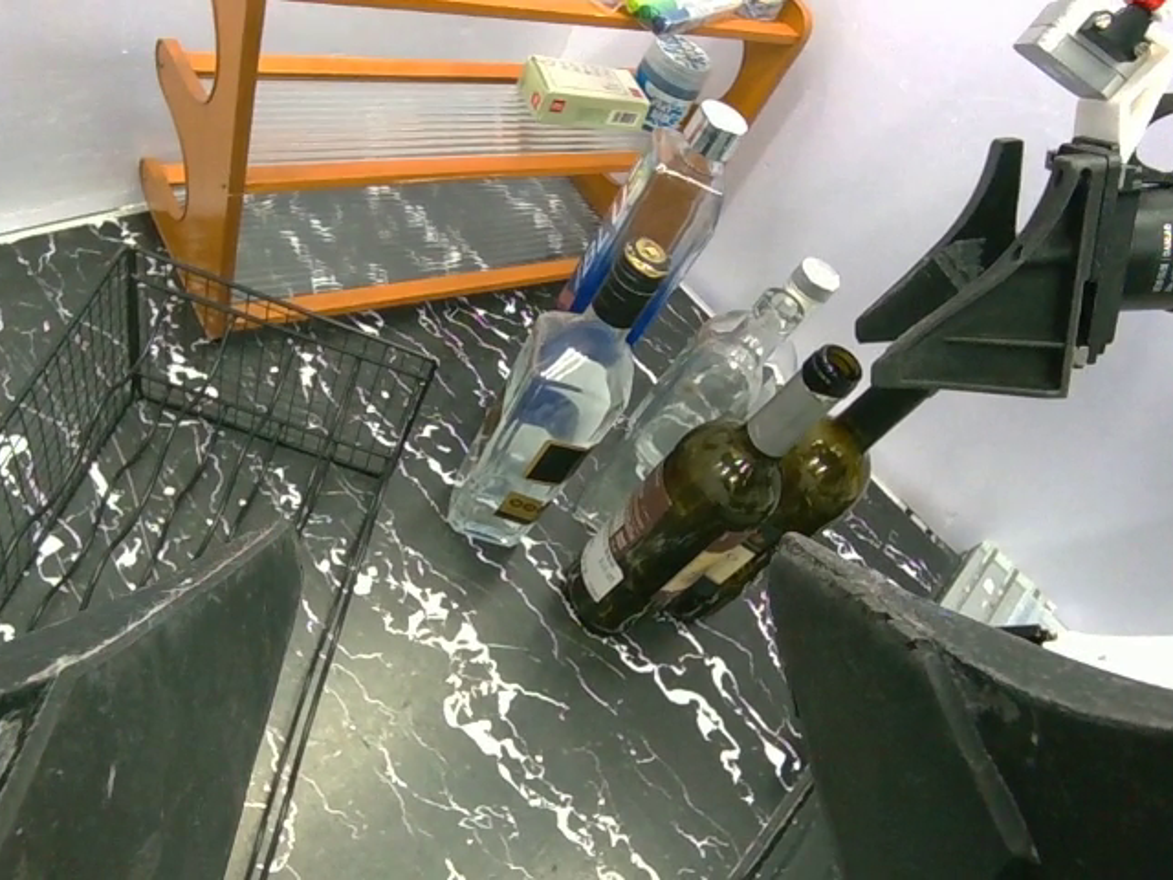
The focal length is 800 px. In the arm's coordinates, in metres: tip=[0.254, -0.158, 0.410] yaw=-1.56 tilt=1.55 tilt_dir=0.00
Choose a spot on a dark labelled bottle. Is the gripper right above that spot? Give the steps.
Dark labelled bottle: pixel (822, 466)
Spot straight below the gripper: below the picture
Gap right in the picture: about 0.276 m
Gap up in the picture: about 0.226 m
Picture right, in the arm's axes = (cos(yaw), sin(yaw)) = (cos(-1.56), sin(-1.56)) = (0.011, -1.000)
Picture up, in the arm's axes = (-sin(yaw), cos(yaw)) = (1.000, 0.011)
Move = gap right * picture right + gap up * picture up = 0.276 * (0.011, -1.000) + 0.226 * (1.000, 0.011) = (0.229, -0.274) m
Target = tip + move = (0.254, -0.158) + (0.229, -0.274) = (0.483, -0.432) m
Distance to move = sqrt(0.229^2 + (-0.274)^2) = 0.357 m
Lined up (within 0.02 m)? 0.357 >= 0.02, so no
